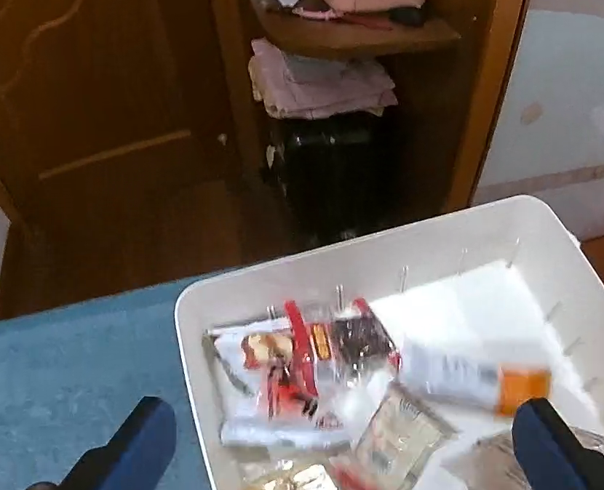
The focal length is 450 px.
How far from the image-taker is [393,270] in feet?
1.184

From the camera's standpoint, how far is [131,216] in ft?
4.491

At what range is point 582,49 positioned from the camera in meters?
0.615

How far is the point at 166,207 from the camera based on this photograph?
1380mm

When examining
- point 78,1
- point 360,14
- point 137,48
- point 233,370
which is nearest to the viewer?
point 233,370

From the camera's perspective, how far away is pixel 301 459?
28.2cm

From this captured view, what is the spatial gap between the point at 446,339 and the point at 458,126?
0.482 m

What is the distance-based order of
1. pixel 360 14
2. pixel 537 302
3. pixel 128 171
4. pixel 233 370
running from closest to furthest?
pixel 233 370 → pixel 537 302 → pixel 360 14 → pixel 128 171

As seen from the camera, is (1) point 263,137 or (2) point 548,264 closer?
(2) point 548,264

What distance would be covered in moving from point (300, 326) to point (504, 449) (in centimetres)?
17.0

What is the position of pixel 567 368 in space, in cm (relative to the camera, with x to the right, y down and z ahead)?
(22.8, 10.3, 32.5)

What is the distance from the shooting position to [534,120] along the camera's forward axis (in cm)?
73.5

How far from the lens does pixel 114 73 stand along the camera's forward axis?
3.495 ft

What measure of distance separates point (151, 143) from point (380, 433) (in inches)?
46.63

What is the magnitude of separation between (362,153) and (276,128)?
200mm

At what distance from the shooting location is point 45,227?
137.1cm

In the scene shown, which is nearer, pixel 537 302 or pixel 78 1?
pixel 537 302

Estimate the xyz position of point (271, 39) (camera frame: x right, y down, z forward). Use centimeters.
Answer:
(-5.3, -32.2, 65.0)

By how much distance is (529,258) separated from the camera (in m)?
0.363

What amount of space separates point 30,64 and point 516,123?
45.59 inches

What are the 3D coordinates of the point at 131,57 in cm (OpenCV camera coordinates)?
(-45.3, -49.7, 104.6)

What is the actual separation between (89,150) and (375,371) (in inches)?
47.09

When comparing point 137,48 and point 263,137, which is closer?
point 137,48
